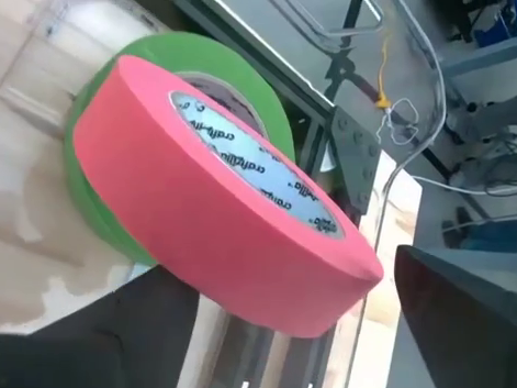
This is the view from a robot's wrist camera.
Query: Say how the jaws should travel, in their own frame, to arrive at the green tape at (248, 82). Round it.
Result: left 2 cm; up 5 cm; forward 11 cm
